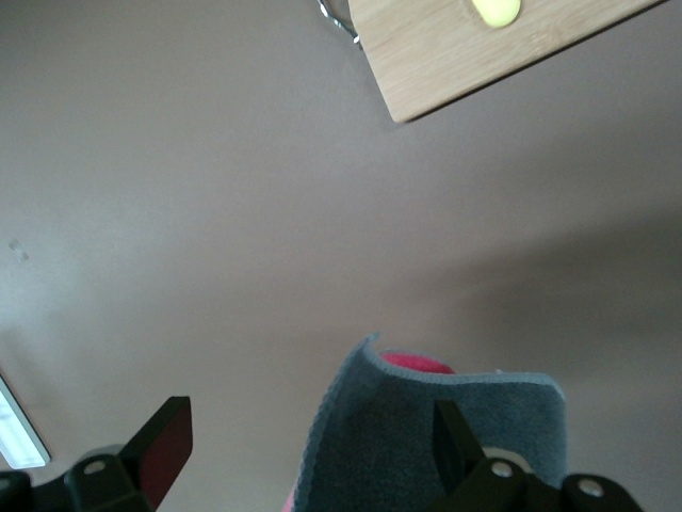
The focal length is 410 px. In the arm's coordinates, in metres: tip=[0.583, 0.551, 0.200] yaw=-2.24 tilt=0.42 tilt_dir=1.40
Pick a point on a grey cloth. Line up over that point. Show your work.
Grey cloth: at (368, 459)
Where the gripper would land: (325, 395)
Offset right in the picture ≈ 0.020 m
Offset up in the picture ≈ -0.026 m
Picture right, in the arm's axes = (cos(yaw), sin(yaw)) = (cos(-2.24), sin(-2.24)) = (-0.620, -0.784)
Picture up, in the arm's axes = (-sin(yaw), cos(yaw)) = (0.784, -0.620)
Move = offset right × picture right + offset up × picture up = 0.020 × (-0.620, -0.784) + (-0.026) × (0.784, -0.620) = (-0.033, 0.000) m
Target = tip + move = (0.583, 0.551) + (-0.033, 0.000) = (0.550, 0.551) m
Distance to move = √((-0.033)² + 0.000²) = 0.033 m
Lined up before the move (within 0.02 m)? 0.033 ≥ 0.02, so no
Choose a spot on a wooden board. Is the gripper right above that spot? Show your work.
Wooden board: at (432, 50)
Where the gripper would land: (325, 395)
Offset right in the picture ≈ 0.008 m
Offset up in the picture ≈ 0.154 m
Picture right, in the arm's axes = (cos(yaw), sin(yaw)) = (cos(-2.24), sin(-2.24)) = (-0.620, -0.784)
Picture up, in the arm's axes = (-sin(yaw), cos(yaw)) = (0.784, -0.620)
Move = offset right × picture right + offset up × picture up = 0.008 × (-0.620, -0.784) + 0.154 × (0.784, -0.620) = (0.116, -0.102) m
Target = tip + move = (0.583, 0.551) + (0.116, -0.102) = (0.699, 0.449) m
Distance to move = √(0.116² + (-0.102)²) = 0.154 m
Lined up (within 0.02 m)? 0.154 ≥ 0.02, so no
